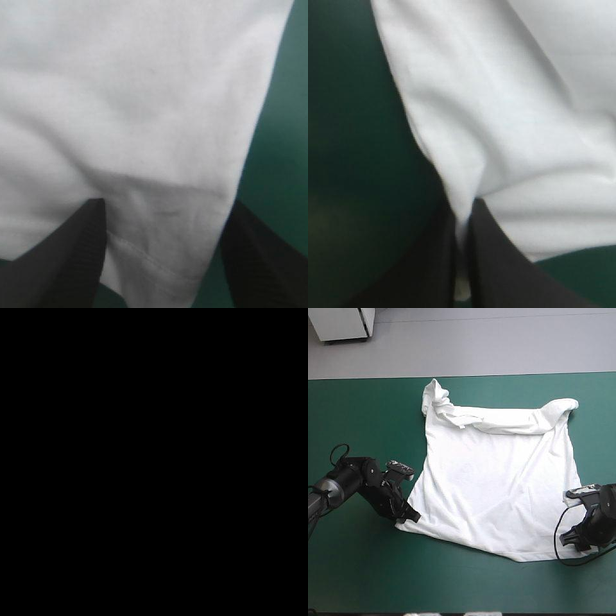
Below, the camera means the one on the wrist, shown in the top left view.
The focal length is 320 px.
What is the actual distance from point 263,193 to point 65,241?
0.074m

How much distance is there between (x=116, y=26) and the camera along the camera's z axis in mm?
99

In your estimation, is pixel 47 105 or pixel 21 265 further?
pixel 47 105

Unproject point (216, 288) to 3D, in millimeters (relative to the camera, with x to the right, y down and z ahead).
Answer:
(27, 58, 140)

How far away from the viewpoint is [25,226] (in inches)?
5.09

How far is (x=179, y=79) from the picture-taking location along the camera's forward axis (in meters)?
0.104

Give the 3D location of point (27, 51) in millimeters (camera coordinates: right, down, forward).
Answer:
(-41, -34, 103)

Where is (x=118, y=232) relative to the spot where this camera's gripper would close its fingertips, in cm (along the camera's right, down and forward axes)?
(-1.8, 0.5, 0.4)

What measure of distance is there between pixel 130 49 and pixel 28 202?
7.0 centimetres

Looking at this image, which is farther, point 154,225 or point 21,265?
point 154,225

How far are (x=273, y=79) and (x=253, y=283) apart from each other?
6.3 centimetres

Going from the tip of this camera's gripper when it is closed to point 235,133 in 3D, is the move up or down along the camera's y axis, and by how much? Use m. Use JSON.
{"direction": "up", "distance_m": 0.033}

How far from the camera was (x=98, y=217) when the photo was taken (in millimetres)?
109

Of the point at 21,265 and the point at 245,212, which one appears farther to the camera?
the point at 245,212

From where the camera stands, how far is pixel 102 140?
11.1 centimetres

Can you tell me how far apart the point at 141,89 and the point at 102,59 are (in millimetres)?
16

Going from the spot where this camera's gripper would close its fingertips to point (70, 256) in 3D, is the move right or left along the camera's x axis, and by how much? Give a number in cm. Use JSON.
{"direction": "left", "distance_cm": 2.5}

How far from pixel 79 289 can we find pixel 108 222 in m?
0.037

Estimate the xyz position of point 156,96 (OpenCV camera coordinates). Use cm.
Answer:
(0.1, -2.0, 10.7)

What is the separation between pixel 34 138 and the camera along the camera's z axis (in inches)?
4.50

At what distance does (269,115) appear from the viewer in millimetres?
109

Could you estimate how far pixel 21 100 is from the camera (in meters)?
0.107

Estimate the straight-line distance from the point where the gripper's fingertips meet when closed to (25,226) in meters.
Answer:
0.055

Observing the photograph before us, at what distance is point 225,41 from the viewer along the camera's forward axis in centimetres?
10.0

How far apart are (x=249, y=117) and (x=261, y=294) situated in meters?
0.053
